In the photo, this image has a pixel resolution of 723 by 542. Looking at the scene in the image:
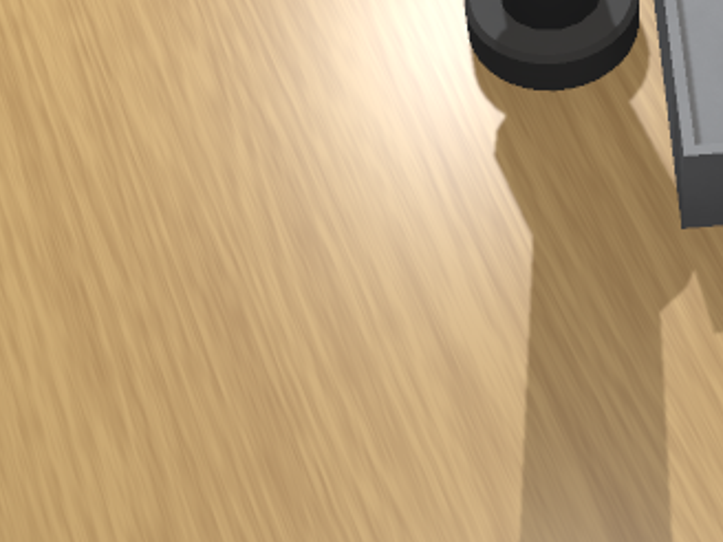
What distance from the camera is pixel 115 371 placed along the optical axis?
1.06 m

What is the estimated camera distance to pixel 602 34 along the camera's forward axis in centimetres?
110.5

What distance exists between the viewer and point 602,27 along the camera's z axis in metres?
1.11

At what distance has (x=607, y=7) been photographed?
1.12 m

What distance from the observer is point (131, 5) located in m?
1.22

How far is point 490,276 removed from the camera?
1.06m

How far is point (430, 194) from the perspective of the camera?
1101 mm

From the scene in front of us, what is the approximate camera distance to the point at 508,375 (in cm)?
102.4
